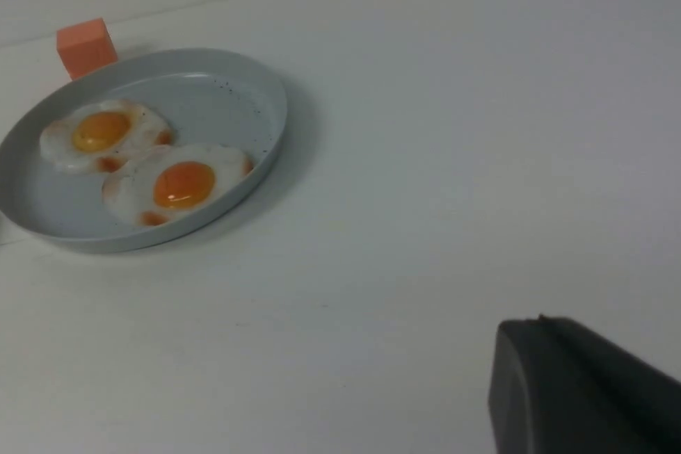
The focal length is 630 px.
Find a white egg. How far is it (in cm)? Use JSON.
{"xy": [89, 143], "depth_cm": 41.0}
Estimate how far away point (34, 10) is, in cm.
54.7
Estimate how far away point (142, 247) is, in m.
0.343
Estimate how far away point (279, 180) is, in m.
0.364
